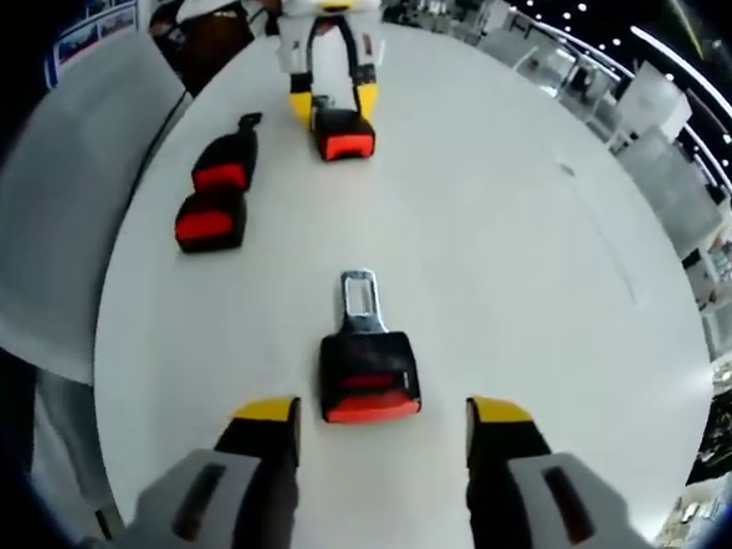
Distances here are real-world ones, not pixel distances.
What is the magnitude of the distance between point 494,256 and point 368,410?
16.0cm

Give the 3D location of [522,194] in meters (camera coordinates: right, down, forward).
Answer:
(0.180, -0.095, 0.257)

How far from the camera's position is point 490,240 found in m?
0.211

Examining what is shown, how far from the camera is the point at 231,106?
0.282m

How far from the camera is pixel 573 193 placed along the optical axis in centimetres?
29.6

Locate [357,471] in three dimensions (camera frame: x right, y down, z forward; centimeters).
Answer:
(-0.6, 10.9, 11.6)

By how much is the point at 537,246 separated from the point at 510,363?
12.8cm

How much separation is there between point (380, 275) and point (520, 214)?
0.174 meters

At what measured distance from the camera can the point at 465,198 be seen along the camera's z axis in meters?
0.233

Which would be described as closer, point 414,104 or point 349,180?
point 349,180

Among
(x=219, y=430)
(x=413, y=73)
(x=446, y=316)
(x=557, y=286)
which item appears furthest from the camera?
(x=413, y=73)

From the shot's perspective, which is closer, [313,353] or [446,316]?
[313,353]

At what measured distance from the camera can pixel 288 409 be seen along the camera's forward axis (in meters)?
0.088

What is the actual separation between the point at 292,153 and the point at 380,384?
22.1 cm

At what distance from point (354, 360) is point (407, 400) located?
0.033 m

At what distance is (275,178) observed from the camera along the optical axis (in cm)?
21.3

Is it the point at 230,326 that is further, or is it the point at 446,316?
the point at 446,316

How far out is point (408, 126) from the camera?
0.288 m

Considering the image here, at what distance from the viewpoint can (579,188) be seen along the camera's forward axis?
0.311 metres

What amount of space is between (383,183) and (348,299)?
0.118 metres

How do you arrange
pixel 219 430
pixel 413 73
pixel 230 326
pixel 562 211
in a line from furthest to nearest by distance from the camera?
pixel 413 73
pixel 562 211
pixel 230 326
pixel 219 430

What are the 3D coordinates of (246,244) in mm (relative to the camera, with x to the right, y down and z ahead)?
(-87, -23, 178)

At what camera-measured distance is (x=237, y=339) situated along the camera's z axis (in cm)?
14.5
